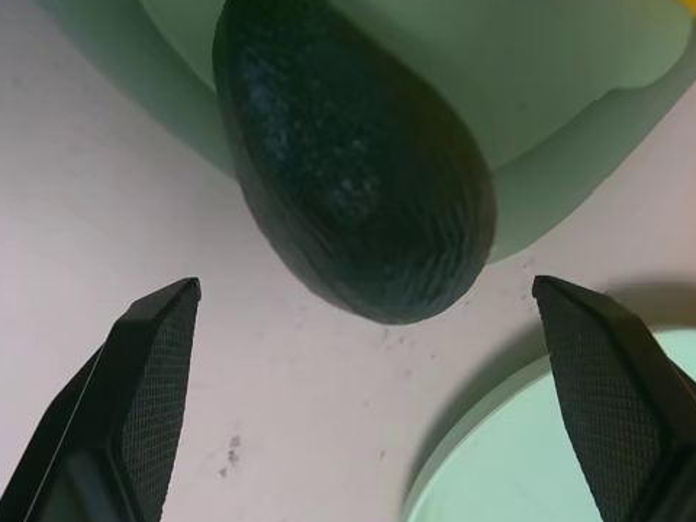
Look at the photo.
Which one is closer up, the avocado at (351, 205) or the point at (679, 445)?
Options: the avocado at (351, 205) | the point at (679, 445)

the point at (679, 445)

Which one is closer up, the point at (585, 142) or the point at (422, 239)?
Options: the point at (422, 239) | the point at (585, 142)

the point at (422, 239)

Which one is closer up, the point at (197, 438) or the point at (80, 266)?
Options: the point at (80, 266) | the point at (197, 438)

the point at (80, 266)

Which one is closer up, the point at (34, 7) or the point at (216, 215)?
Options: the point at (34, 7) | the point at (216, 215)

the point at (34, 7)

Measure the straight-line distance from the avocado at (351, 205) to the point at (679, 445).
Options: 8 cm | 4 cm | 2 cm

8 cm

What's the spatial distance between the point at (80, 266) and the point at (216, 215)?
Options: 25 cm | 5 cm | 8 cm | 14 cm

5 cm

